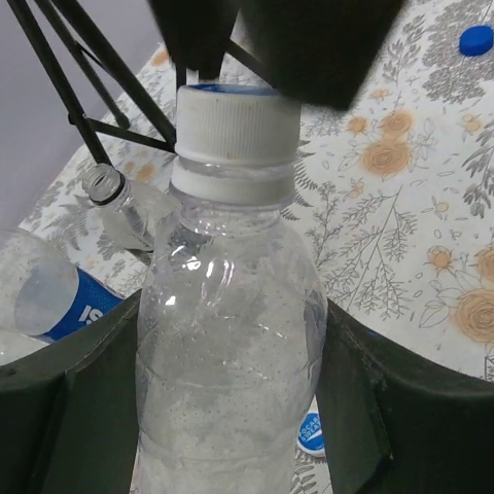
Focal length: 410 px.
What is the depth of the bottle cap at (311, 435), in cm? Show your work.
Actual size: about 2.8 cm
Opposite edges: (311, 412), (311, 455)
Apparent size = 455 - 412 = 43 px
Distance from the camera = focal length * actual size / apparent size = 410 * 2.8 / 43 = 26.7 cm
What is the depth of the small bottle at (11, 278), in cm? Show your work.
Actual size: about 5.9 cm
Opposite edges: (0, 328), (23, 231)
Apparent size = sqrt((23 - 0)^2 + (328 - 231)^2) = 100 px
Distance from the camera = focal length * actual size / apparent size = 410 * 5.9 / 100 = 24.2 cm
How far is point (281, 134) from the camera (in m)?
0.090
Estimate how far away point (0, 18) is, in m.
0.524
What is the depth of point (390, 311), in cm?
31.1
